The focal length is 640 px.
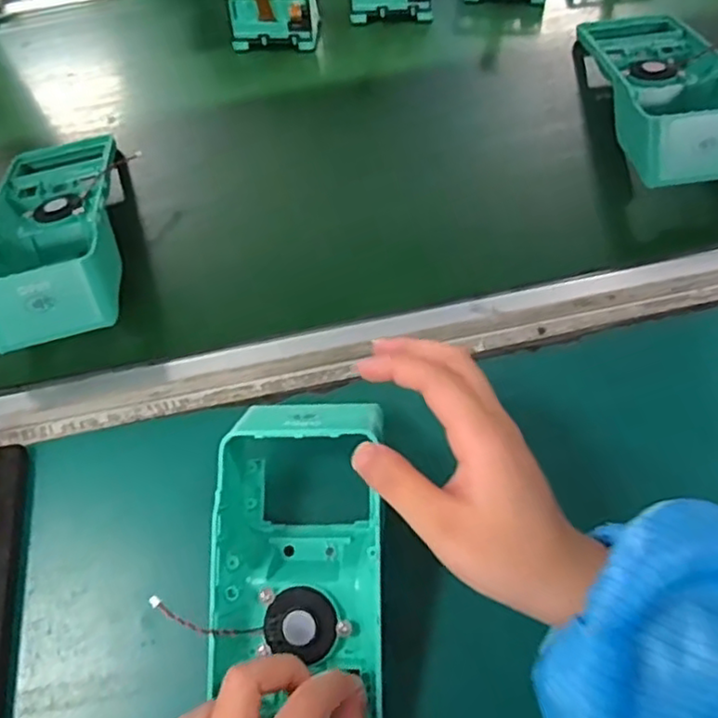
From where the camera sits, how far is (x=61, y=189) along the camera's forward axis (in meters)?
0.484

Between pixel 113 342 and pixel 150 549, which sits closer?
pixel 150 549

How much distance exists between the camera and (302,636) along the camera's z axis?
12.65 inches

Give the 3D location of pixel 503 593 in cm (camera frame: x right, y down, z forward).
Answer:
(5.9, 9.5, 26.6)

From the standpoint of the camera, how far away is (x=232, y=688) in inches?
10.83

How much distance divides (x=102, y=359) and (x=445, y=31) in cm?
39.3

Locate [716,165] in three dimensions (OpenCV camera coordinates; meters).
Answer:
(0.238, -0.129, 0.413)

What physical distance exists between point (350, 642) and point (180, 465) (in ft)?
0.471

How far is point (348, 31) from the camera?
0.560m

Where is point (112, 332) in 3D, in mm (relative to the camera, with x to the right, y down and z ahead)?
(-162, -18, 432)

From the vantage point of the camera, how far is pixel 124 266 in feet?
1.484

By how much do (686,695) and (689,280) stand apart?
0.258 metres

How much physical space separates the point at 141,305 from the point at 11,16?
0.376 meters

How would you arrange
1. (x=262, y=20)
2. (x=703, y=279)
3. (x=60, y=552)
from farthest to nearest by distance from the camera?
(x=262, y=20)
(x=703, y=279)
(x=60, y=552)

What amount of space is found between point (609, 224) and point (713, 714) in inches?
12.10

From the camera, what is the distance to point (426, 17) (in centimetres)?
54.8

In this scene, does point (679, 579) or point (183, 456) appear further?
point (183, 456)

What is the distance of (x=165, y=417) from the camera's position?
0.403 metres

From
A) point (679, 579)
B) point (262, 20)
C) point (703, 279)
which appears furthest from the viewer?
point (262, 20)

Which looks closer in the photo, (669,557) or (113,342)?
(669,557)

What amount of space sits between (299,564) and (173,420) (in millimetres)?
123

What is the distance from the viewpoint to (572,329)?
0.405 meters

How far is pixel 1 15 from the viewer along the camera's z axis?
0.617 metres
